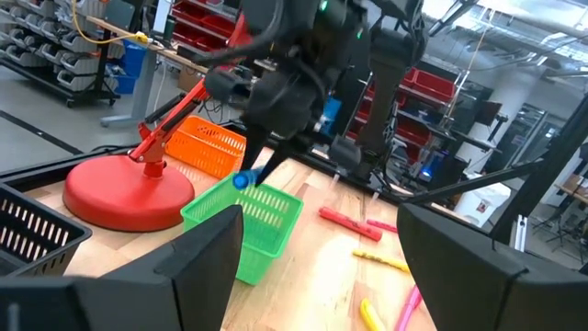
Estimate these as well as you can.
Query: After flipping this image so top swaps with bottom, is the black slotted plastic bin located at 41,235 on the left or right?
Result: Left.
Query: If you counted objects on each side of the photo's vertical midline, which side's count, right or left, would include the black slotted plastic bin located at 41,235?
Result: Left.
